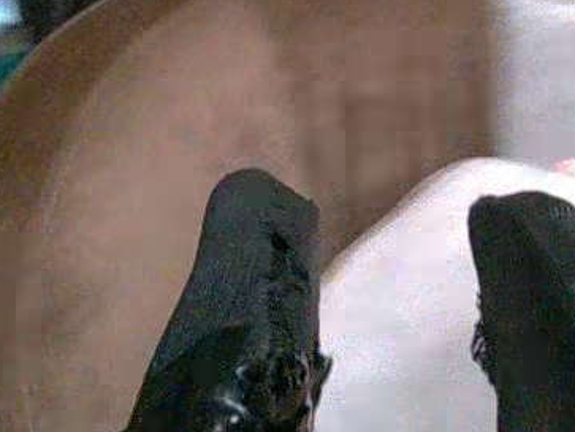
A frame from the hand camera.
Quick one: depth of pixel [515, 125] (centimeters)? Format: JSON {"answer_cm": 48}
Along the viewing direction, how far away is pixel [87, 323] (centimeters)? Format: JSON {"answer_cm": 42}
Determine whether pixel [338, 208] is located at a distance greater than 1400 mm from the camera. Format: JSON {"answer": false}
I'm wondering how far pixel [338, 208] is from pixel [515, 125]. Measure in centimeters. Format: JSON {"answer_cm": 17}
